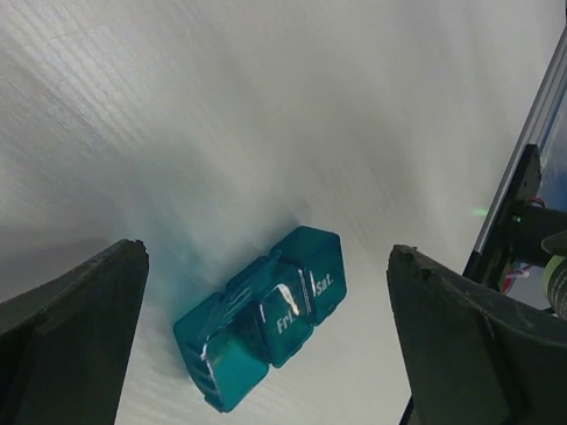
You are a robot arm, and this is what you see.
A string stretched from the surface at (465, 209) to the surface at (469, 254) would measure 0.058 m.
For the surface at (183, 181) versus the surface at (472, 133), closer to the camera is the surface at (183, 181).
The photo places the surface at (465, 209) at a depth of 0.402 m.
From the camera's viewpoint, the farther of the surface at (297, 332) and the surface at (94, 35) is the surface at (297, 332).
The surface at (469, 254) has a depth from the camera of 0.438 m.
